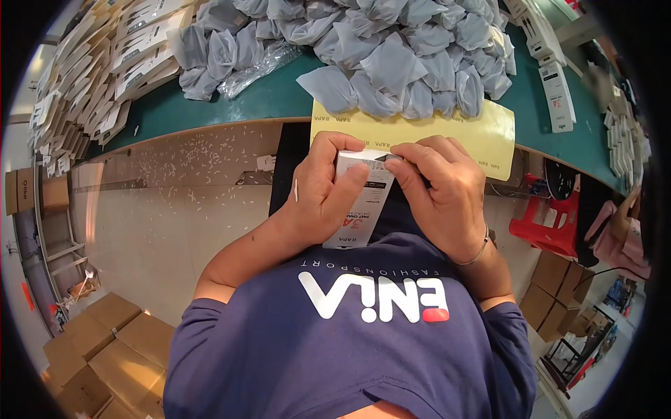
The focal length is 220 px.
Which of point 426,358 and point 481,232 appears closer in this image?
point 426,358

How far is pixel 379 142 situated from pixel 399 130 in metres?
0.03

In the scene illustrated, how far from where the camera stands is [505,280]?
22.3 centimetres

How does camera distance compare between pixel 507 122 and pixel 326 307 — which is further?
pixel 507 122

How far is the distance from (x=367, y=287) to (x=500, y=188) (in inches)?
49.33

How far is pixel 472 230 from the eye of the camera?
17.4 cm

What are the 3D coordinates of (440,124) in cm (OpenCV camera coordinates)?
(15.2, -11.6, 24.5)

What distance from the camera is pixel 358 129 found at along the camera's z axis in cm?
25.9

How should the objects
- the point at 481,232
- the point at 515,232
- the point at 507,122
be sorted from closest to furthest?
the point at 481,232, the point at 507,122, the point at 515,232

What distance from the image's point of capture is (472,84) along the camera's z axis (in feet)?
0.66

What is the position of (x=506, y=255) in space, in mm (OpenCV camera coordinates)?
(1180, 289, 1039)

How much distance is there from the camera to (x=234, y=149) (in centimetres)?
101.1

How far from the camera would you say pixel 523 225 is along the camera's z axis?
36.67 inches

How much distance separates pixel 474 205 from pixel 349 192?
118mm

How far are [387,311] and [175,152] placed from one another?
4.566 ft

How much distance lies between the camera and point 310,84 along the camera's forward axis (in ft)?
0.76

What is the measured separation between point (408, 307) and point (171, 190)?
55.22 inches

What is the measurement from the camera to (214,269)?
286mm

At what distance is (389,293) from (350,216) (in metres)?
0.10

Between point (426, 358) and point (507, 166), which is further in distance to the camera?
point (507, 166)

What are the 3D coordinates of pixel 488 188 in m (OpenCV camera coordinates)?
(0.927, -0.133, 0.989)

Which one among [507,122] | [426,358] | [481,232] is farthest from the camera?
[507,122]

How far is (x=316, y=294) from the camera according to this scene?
0.603 ft
